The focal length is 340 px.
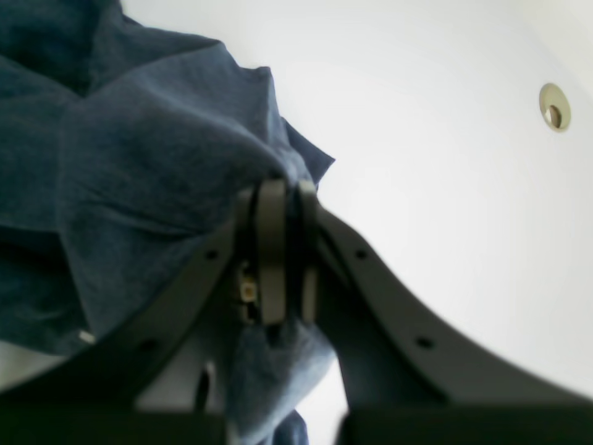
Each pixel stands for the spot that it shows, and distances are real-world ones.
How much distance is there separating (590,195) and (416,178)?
32.8 cm

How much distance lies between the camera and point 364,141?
0.294 metres

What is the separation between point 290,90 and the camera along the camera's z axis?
0.264 metres

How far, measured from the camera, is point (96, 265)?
0.404ft

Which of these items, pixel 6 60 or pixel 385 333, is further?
pixel 6 60

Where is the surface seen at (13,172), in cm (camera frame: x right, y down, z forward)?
(-12.4, -2.2, 14.4)

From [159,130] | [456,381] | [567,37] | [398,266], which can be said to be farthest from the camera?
[567,37]

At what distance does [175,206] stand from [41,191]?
0.074 metres

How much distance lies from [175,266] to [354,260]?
6.9 cm

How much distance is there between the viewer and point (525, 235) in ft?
1.287

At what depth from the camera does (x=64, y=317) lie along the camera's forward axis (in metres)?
0.154

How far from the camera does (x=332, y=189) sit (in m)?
0.275

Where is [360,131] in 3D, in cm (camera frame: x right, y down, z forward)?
(5.5, -7.8, 29.3)

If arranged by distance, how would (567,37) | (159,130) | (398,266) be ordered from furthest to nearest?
(567,37) > (398,266) > (159,130)

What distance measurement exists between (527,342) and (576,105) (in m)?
0.336

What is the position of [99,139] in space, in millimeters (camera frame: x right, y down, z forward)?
(-74, -31, 124)

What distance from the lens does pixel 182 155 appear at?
121mm

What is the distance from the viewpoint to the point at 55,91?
154 mm

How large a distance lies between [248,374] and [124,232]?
0.068 meters

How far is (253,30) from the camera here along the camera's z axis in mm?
254

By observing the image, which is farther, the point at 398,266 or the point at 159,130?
the point at 398,266

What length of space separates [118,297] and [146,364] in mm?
79

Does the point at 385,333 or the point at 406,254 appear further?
the point at 406,254
